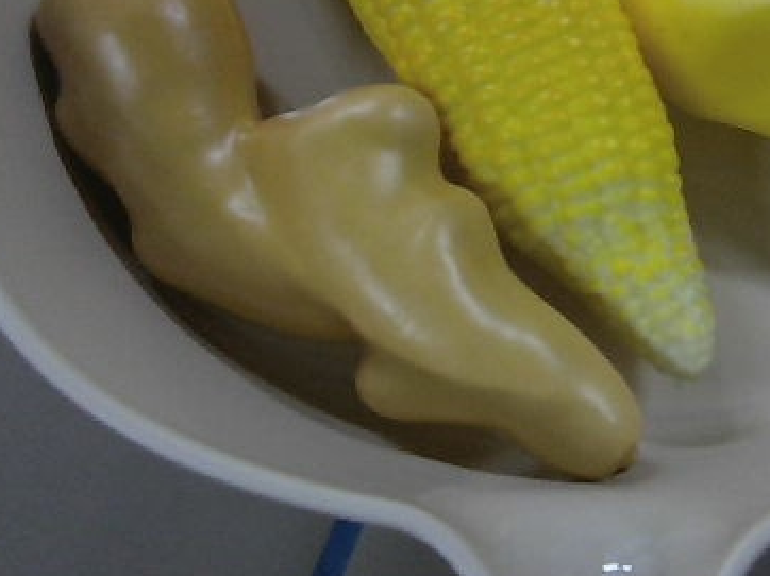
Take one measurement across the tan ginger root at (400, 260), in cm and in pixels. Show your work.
Real span ≈ 12.6 cm
Opposite edges: (36, 17), (639, 420)
Span in the image = √((639 − 36)² + (420 − 17)²) = 725 px
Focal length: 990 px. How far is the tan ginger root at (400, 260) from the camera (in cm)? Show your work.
Distance from the camera = focal length × real span ÷ span in the image = 990 × 12.6 ÷ 725 = 17.2 cm
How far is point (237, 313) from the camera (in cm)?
16.8
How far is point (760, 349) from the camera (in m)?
0.19
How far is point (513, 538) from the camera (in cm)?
13.0
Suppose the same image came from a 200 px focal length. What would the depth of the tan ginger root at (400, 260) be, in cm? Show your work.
Distance from the camera = focal length × real span ÷ span in the image = 200 × 12.6 ÷ 725 = 3.5 cm
